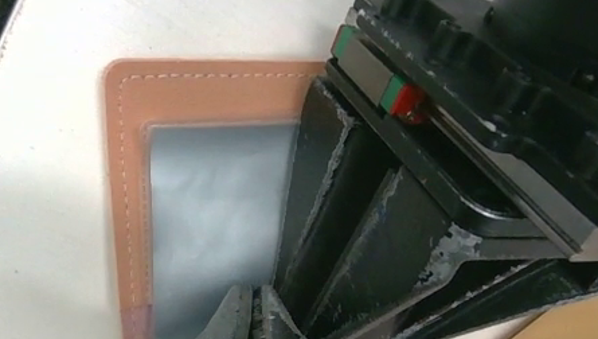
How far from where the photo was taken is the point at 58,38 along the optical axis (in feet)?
0.410

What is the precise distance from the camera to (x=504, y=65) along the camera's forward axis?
0.111 m

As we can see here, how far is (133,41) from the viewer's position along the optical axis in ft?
0.437

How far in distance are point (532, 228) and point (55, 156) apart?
10.0 cm

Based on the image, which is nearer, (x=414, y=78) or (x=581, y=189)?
(x=581, y=189)

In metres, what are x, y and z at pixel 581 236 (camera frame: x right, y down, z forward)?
(0.042, 0.010, 0.089)

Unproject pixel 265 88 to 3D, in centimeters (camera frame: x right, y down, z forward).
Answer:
(-0.9, -2.1, 15.2)

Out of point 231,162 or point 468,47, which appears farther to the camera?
point 231,162

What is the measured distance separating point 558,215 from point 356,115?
0.052 m

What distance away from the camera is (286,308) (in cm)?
14.9

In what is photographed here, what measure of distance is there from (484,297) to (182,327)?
0.257 ft

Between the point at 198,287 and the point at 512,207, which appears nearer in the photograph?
the point at 512,207

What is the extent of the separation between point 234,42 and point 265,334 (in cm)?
7.5

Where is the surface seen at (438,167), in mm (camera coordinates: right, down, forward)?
(25, 0, 106)

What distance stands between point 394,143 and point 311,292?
0.160ft

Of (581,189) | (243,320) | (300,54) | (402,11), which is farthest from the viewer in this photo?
(300,54)

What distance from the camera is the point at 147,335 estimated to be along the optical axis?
0.481 ft

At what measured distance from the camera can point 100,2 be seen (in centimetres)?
12.8

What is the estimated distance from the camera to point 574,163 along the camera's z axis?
9.3 cm

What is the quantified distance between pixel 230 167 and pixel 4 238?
0.057 meters

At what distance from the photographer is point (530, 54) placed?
11.7 centimetres

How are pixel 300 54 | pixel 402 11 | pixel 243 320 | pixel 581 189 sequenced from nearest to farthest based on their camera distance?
1. pixel 581 189
2. pixel 243 320
3. pixel 402 11
4. pixel 300 54

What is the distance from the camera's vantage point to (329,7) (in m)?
0.158
